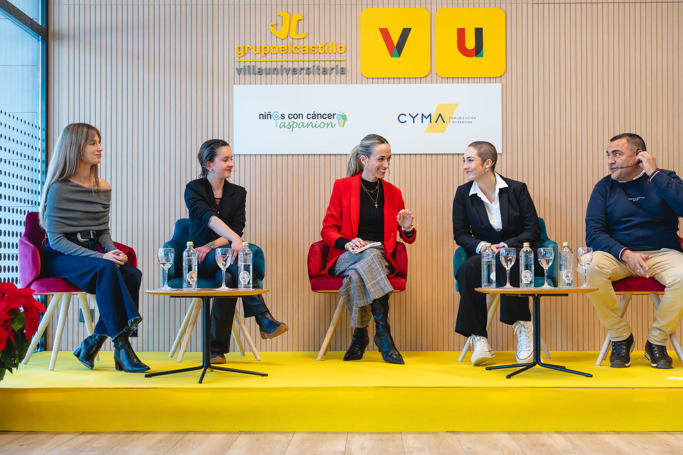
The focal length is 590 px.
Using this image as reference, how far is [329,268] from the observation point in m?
3.46

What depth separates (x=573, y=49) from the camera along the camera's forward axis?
13.3 ft

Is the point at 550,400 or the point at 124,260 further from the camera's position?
the point at 124,260

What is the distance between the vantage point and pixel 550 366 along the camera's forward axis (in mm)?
2850

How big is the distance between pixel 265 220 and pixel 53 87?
5.66 feet

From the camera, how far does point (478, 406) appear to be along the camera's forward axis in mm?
2539

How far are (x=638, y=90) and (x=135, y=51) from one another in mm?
3469

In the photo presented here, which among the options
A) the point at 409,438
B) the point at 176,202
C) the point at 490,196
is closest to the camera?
the point at 409,438

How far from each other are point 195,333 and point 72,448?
1.67 metres

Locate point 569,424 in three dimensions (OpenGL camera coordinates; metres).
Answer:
(0.98, -0.85, -2.52)

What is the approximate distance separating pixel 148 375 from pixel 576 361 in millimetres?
2299

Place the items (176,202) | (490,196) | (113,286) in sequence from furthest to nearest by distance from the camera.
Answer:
1. (176,202)
2. (490,196)
3. (113,286)

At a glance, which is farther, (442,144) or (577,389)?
(442,144)

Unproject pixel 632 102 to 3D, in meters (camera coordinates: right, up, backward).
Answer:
(1.99, 0.85, -4.02)

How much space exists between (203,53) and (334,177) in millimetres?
1247

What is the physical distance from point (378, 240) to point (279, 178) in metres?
0.92

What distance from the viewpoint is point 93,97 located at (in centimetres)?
418

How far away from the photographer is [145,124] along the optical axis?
4.15 m

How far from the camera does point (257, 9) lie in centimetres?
413

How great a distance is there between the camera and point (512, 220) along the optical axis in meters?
3.40

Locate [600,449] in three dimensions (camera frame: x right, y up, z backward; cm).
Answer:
(101, -86, -227)

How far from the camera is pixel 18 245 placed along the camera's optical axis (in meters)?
3.45

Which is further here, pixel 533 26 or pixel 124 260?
pixel 533 26
